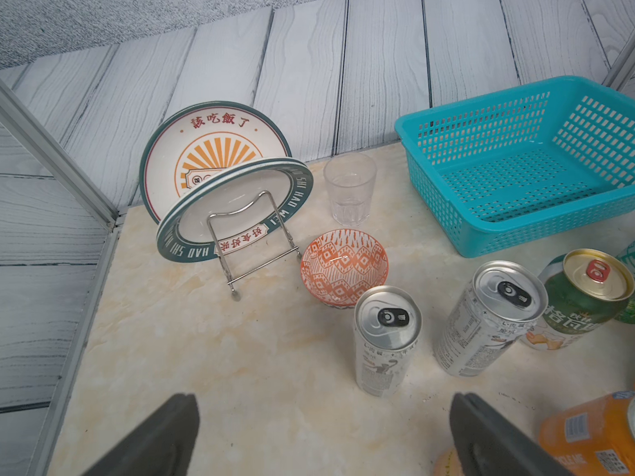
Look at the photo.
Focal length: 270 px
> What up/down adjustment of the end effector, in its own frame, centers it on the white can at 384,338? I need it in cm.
For the arm to point straight at the white can at 384,338, its up/down shift in the gripper's frame is 6.7 cm down.
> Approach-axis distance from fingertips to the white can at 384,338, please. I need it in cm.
Counting only the direction the gripper points, the white can at 384,338 is ahead of the jaw tips by 9.6 cm.
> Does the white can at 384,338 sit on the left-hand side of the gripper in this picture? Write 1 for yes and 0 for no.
0
